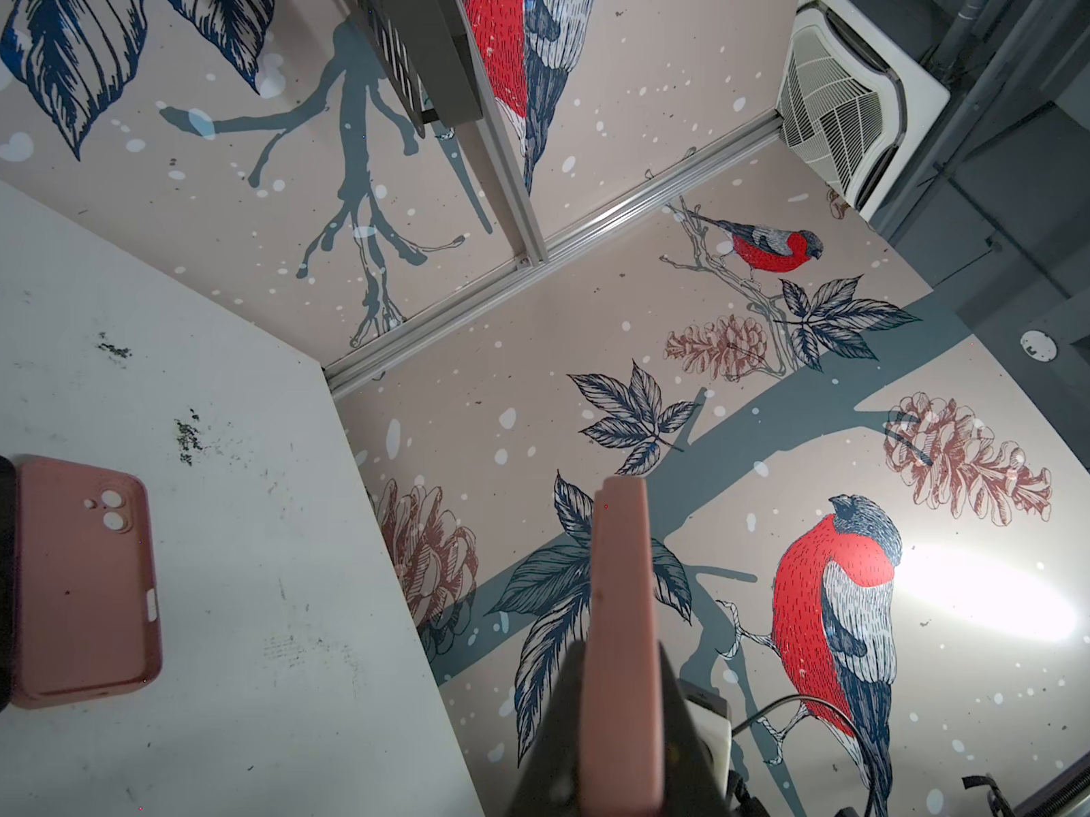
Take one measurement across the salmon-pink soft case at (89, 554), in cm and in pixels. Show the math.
Real size ≈ 15.2 cm
Endpoints: (86, 699), (91, 467)
Apparent size = √((91 - 86)² + (699 - 467)²) = 232 px
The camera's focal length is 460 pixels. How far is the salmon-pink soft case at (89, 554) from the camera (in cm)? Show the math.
Depth = focal length × real size / apparent size = 460 × 15.2 / 232 = 30.1 cm
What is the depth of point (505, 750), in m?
0.647
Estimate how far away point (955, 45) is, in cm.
177.4
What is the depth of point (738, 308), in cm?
78.5
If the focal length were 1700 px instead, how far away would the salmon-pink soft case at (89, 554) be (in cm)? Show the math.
Depth = focal length × real size / apparent size = 1700 × 15.2 / 232 = 111.4 cm
